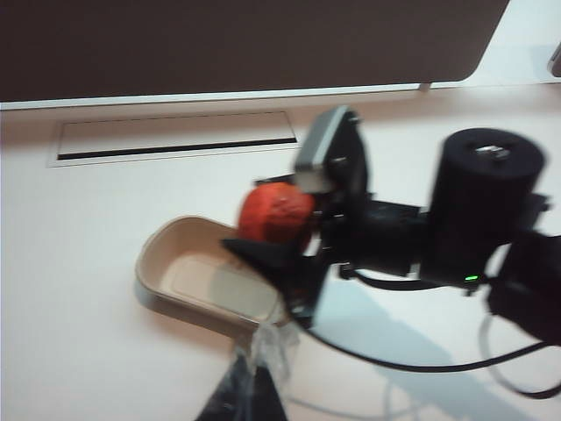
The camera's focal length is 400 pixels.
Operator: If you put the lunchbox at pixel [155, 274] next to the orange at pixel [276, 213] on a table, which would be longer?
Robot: lunchbox
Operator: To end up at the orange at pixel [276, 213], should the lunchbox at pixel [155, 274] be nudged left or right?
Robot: right
